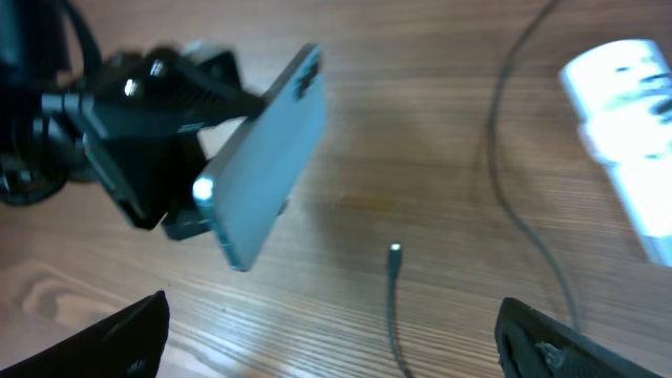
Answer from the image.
**Tell me if the spot at (171, 106) is beyond 30 centimeters from the camera. Answer yes or no.**
No.

**Please give distance of the spot at (171, 106) from the spot at (160, 20). In cm, please. Digits only.**
48.4

**distance camera the spot at (59, 298)
In cm, please. Digits only.**
60.3

**Which one's nearer, the spot at (474, 247) or the spot at (643, 109)?**
spot at (643, 109)

**depth of the spot at (582, 310)
In cm, please. Digits only.**
33.1

**Measure how far the spot at (474, 247) and the spot at (59, 298) are from each other. In cm, please. Digits only.**
69.6

